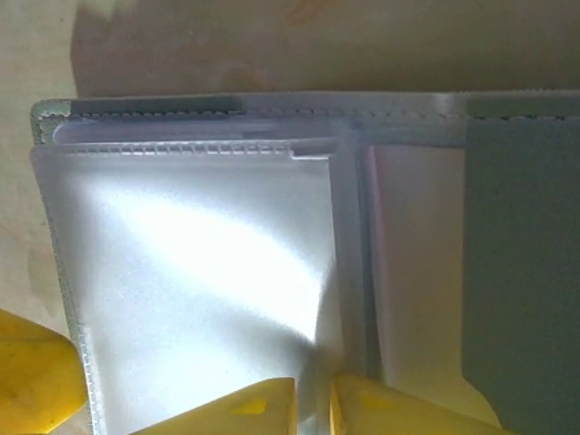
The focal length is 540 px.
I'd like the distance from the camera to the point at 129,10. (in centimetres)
Around 10.9 cm.

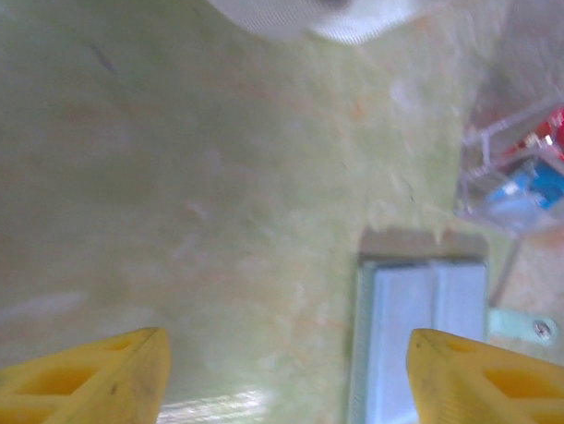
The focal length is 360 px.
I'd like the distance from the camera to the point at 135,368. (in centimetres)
Around 7.5 cm.

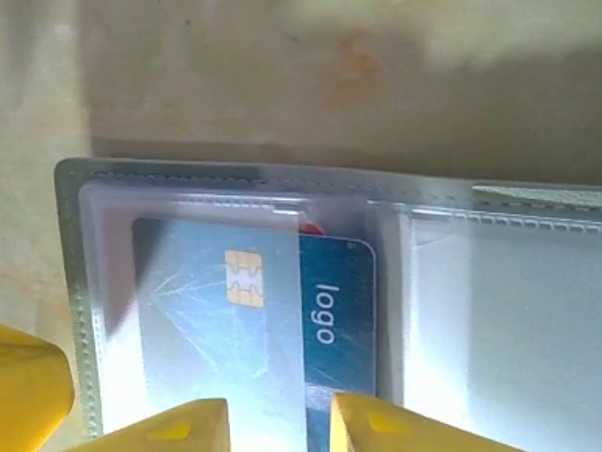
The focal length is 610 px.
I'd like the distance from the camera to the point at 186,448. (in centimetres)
Around 7.5 cm.

